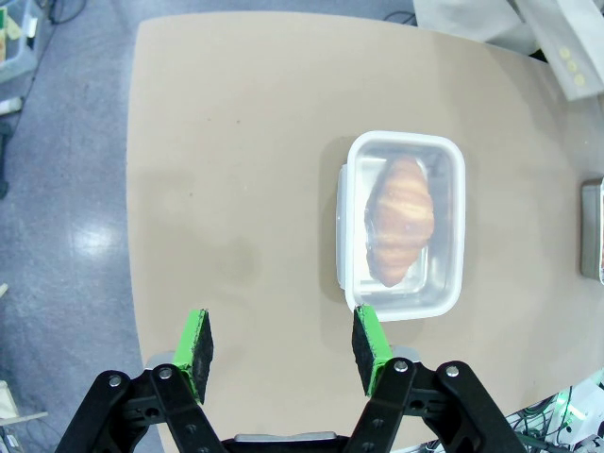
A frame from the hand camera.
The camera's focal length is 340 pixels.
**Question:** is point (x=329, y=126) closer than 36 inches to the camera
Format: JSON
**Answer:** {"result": true}

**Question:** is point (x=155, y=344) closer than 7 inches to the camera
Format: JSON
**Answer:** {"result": false}

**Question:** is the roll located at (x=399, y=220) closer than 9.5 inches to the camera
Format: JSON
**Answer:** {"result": false}

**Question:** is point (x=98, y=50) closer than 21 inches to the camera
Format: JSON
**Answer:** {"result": false}

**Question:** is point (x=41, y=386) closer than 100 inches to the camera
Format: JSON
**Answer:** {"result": true}

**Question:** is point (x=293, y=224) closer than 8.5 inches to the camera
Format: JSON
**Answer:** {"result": false}

